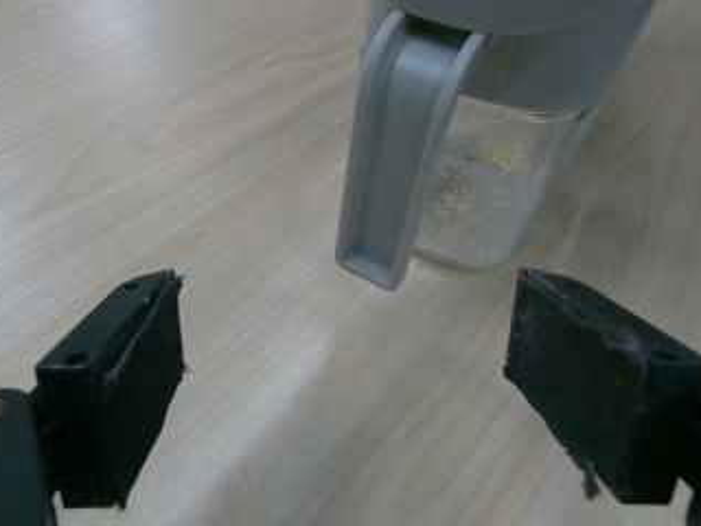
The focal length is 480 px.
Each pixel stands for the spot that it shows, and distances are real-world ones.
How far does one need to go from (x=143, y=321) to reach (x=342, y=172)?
6.07 inches

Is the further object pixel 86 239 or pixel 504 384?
pixel 86 239

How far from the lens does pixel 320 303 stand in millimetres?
170

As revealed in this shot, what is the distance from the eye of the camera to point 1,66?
262 millimetres

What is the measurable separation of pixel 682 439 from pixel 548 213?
0.152 metres

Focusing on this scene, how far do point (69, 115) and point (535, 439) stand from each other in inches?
10.00

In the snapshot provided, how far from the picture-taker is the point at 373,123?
11.9 centimetres

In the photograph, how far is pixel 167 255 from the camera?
0.583 ft

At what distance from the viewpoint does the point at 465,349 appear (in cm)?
16.2

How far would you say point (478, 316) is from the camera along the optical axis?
171 mm

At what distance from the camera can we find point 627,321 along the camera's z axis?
78mm

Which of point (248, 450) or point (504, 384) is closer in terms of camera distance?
point (248, 450)

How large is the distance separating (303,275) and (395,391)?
0.180 feet

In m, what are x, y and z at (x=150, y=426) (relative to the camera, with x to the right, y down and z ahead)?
(-0.034, 0.028, 0.078)

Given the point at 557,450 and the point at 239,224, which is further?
the point at 239,224

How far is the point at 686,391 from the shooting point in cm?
6.7

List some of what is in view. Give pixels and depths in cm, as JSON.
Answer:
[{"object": "flat grey plastic latch", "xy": [395, 141], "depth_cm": 12.0}]

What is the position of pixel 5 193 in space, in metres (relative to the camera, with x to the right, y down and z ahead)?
(-0.149, -0.030, 0.192)
